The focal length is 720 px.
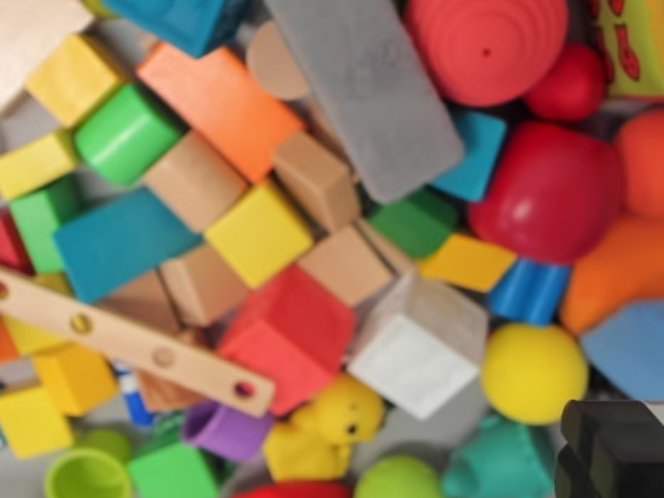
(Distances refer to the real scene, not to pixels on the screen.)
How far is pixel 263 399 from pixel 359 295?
85 millimetres

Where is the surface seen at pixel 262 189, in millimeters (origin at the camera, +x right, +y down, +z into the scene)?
(-39, -33, 395)

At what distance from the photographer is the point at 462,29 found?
1.116 ft

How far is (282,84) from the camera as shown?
373 mm

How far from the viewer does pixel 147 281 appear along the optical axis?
438 mm

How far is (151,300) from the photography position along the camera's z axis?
17.28 inches

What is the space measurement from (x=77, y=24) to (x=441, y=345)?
268 mm

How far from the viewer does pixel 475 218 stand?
0.40m

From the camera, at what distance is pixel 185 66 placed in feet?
1.28

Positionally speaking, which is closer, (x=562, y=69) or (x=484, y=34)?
(x=484, y=34)

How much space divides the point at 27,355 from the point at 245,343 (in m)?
0.15

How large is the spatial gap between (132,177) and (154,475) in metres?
0.20

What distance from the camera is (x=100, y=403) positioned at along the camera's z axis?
49.0 centimetres

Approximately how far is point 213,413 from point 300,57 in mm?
238

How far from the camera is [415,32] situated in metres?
0.36

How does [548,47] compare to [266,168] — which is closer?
[548,47]

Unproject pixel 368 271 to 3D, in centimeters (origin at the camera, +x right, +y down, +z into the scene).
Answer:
(2.2, 1.3, 43.9)

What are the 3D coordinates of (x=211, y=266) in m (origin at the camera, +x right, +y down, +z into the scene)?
(-0.074, 0.011, 0.437)

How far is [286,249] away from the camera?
40.6 centimetres

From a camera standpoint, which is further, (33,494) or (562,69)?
(33,494)

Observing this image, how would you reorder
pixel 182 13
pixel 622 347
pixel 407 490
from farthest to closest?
1. pixel 407 490
2. pixel 622 347
3. pixel 182 13

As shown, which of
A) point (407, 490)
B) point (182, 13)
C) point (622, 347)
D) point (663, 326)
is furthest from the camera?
point (407, 490)

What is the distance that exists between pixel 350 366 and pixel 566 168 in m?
0.16
